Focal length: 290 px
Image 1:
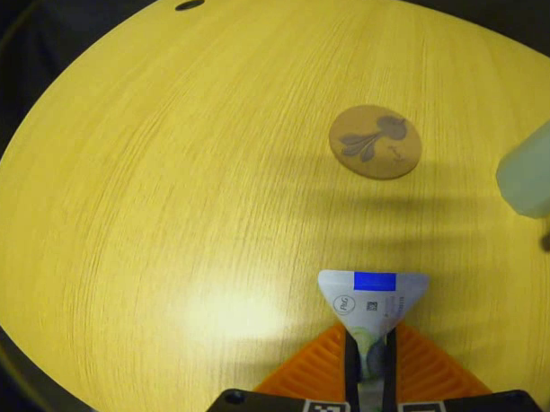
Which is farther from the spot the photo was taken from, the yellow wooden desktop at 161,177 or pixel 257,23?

pixel 257,23

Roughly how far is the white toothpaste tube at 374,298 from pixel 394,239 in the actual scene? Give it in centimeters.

about 8.7 cm

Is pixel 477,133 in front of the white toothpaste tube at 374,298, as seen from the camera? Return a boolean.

false

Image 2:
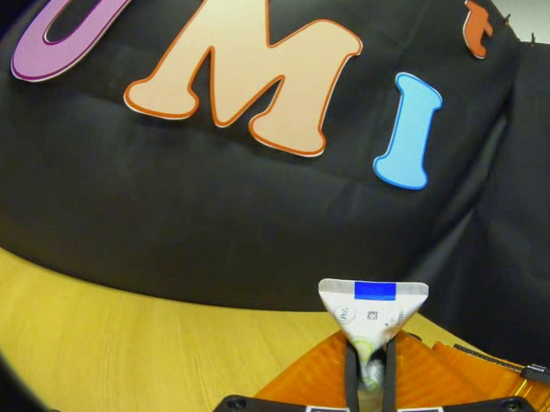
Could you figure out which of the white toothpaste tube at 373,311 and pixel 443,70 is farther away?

pixel 443,70

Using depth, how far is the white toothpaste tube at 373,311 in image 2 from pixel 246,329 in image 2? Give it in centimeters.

about 37.9 cm

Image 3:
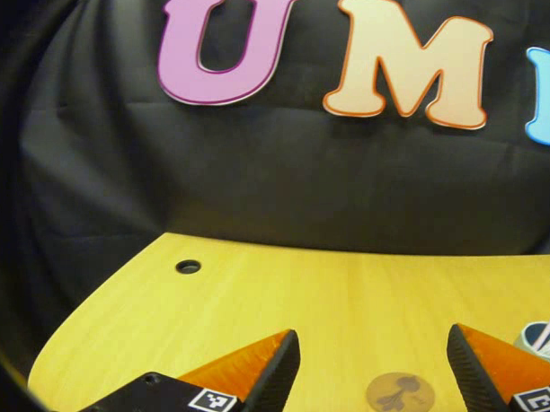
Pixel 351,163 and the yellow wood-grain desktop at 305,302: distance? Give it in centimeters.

about 30.1 cm

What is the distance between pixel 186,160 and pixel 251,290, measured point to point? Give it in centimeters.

about 32.0 cm

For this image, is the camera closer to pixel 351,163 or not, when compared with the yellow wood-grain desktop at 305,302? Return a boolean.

false

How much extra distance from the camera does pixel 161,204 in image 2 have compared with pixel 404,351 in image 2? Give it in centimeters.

about 32.2 cm

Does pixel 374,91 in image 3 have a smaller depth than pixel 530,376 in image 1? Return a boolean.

false

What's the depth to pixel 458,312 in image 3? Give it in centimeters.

about 37.3 cm

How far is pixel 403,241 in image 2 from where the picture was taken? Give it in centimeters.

about 58.0 cm

